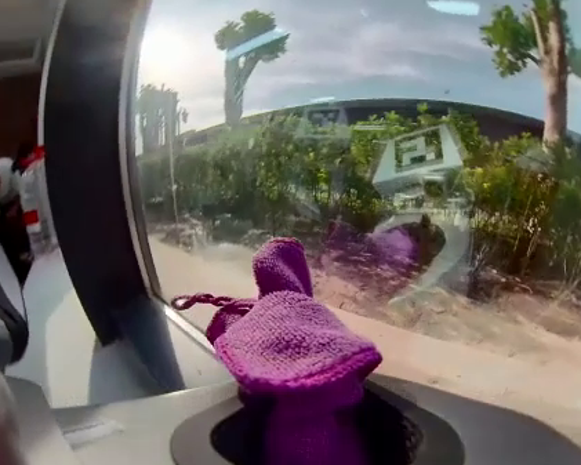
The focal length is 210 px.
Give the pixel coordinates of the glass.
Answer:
(467, 200)

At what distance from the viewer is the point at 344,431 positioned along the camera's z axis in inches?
2.00

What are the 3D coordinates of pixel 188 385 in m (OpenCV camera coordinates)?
(-0.110, 0.148, 0.169)

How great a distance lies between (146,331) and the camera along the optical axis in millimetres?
257

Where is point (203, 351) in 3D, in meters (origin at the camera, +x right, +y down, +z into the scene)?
(-0.109, 0.136, 0.218)

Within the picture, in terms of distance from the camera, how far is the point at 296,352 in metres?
0.06

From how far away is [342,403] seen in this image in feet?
0.17

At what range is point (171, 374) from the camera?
18.2 cm

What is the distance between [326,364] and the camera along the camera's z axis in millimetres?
55

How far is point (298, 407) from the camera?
0.180 feet

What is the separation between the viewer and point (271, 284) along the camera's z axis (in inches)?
3.89

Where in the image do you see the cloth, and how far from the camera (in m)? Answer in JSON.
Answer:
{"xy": [297, 344], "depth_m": 0.064}
